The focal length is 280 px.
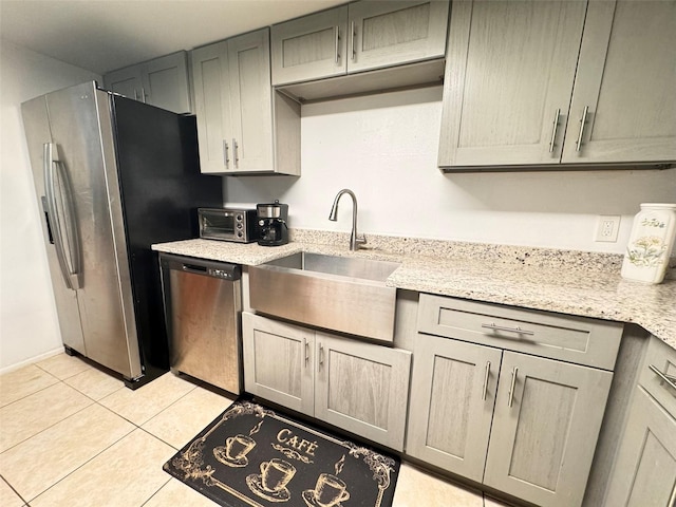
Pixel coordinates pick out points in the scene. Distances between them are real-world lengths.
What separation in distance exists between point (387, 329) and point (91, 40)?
8.29 feet

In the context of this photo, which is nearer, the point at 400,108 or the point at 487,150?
the point at 487,150

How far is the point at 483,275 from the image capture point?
1.26 meters

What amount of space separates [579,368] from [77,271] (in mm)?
2642

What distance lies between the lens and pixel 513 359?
1014 millimetres

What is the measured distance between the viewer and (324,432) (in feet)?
4.94

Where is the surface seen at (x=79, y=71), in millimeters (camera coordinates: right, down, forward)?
(-2018, -1424, 2174)

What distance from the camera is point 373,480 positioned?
1254 mm

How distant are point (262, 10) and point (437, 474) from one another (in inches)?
96.4

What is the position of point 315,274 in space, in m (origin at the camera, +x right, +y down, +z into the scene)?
(-0.11, 0.10, 1.30)

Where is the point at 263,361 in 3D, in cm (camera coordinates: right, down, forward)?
(-42, 60, 155)

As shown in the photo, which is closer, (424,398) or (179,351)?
(424,398)

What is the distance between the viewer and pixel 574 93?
108 centimetres

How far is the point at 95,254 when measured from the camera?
1695 mm

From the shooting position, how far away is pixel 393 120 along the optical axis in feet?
5.50

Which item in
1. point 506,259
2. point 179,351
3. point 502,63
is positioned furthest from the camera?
point 179,351

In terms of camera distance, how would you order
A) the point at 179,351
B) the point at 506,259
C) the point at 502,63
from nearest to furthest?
the point at 502,63 < the point at 506,259 < the point at 179,351

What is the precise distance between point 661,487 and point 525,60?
1440mm

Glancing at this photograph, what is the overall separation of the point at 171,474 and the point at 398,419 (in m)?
1.05

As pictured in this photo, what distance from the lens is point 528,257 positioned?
1475mm

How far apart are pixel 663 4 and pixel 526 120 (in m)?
0.49

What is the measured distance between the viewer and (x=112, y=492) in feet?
3.86

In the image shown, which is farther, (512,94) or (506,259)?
(506,259)
